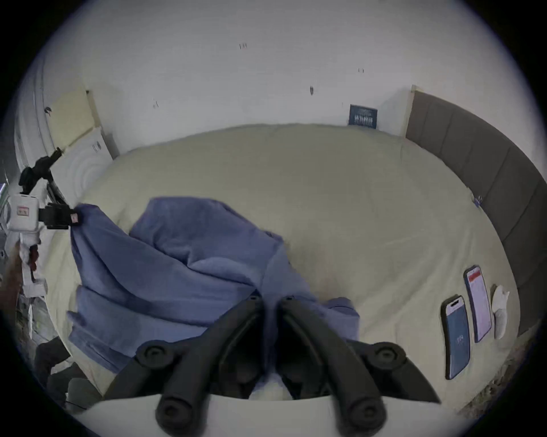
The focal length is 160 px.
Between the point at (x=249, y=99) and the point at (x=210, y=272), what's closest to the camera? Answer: the point at (x=210, y=272)
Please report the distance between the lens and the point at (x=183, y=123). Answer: approximately 31.8in
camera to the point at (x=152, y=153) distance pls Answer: approximately 27.4in
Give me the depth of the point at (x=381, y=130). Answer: approximately 29.3in
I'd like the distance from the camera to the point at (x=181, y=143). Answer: approximately 28.3in
